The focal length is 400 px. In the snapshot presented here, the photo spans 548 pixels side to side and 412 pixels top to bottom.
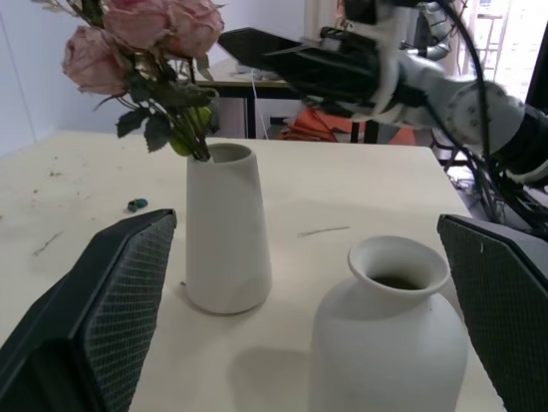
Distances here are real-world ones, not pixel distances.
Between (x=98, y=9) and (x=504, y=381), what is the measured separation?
28.6 cm

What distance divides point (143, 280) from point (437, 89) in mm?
296

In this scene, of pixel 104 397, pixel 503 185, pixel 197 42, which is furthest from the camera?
pixel 503 185

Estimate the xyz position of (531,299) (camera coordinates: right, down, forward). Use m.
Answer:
(0.044, 0.016, 0.066)

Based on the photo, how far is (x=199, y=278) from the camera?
0.342m

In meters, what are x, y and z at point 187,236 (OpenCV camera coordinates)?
(-0.073, 0.026, 0.338)

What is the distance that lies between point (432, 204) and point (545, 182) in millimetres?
227

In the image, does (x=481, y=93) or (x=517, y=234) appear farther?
(x=481, y=93)

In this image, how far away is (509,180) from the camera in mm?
362

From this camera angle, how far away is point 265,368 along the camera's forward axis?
30.6cm

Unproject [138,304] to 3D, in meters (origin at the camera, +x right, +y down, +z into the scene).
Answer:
(-0.026, 0.019, 0.077)

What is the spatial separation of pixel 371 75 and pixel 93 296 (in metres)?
0.233

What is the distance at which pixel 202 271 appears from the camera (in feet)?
1.105

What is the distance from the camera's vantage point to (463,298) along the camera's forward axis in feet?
0.296

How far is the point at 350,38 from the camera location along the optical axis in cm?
26.8

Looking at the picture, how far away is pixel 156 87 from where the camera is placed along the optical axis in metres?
0.262

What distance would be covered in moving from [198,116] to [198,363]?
7.53 inches

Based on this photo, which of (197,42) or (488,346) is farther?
(197,42)

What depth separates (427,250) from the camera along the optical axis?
0.656 ft

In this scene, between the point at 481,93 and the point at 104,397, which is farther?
the point at 481,93

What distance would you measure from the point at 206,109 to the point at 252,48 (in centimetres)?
5.6

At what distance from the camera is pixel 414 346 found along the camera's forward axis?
0.170 m

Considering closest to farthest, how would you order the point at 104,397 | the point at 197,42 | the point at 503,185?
the point at 104,397, the point at 197,42, the point at 503,185
